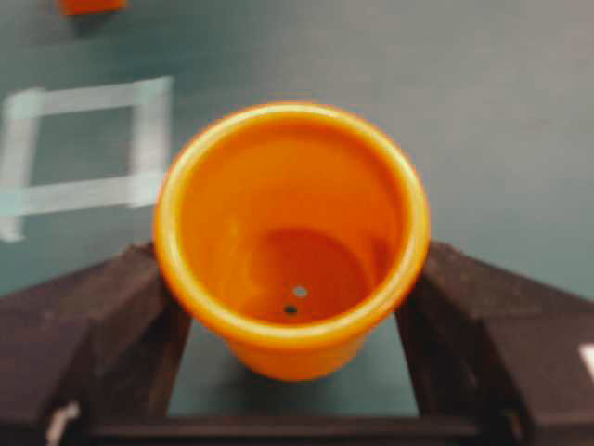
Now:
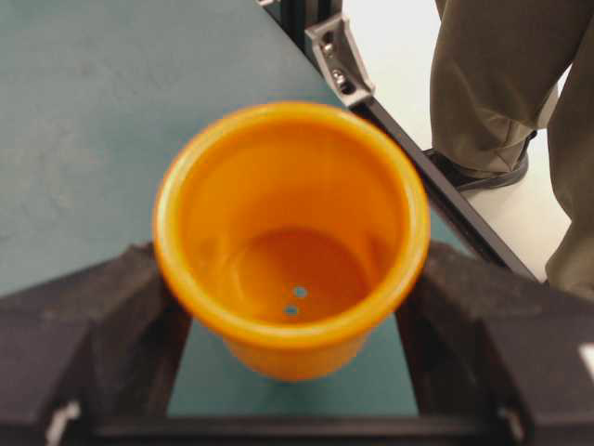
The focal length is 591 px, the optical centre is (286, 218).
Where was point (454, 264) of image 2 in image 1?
on the gripper
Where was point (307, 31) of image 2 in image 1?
out of view
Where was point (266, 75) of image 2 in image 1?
out of view
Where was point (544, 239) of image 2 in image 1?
out of view
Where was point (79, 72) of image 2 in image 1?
out of view
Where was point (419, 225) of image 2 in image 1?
moved
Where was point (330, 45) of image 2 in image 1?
out of view
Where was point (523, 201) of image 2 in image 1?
out of view
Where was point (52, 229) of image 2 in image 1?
[589, 136]
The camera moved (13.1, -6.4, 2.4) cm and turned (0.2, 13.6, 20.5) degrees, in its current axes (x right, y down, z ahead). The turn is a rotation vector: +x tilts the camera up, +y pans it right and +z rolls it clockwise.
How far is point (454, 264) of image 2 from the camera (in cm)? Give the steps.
Same point in image 1: it moves with the camera, so can't triangulate
Depth: about 11.3 cm
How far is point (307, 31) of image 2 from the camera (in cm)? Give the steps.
Same point in image 1: out of view, so can't triangulate
Depth: about 23.9 cm
